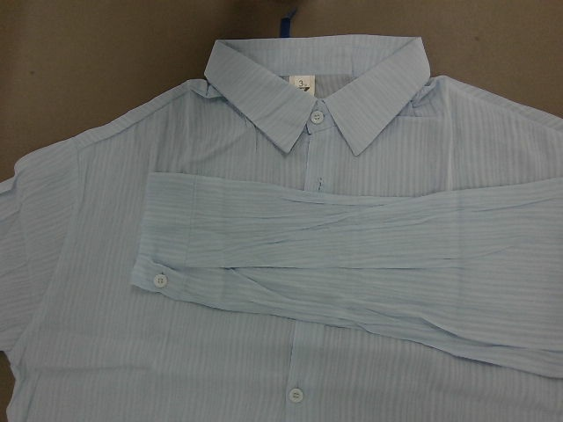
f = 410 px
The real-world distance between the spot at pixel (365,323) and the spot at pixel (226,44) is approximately 30 centimetres.
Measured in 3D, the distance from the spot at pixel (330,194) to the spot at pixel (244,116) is 12 centimetres.
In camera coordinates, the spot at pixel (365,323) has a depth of 36 centimetres.
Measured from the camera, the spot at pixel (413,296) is 35 centimetres away.
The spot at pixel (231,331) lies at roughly 37 centimetres from the camera.
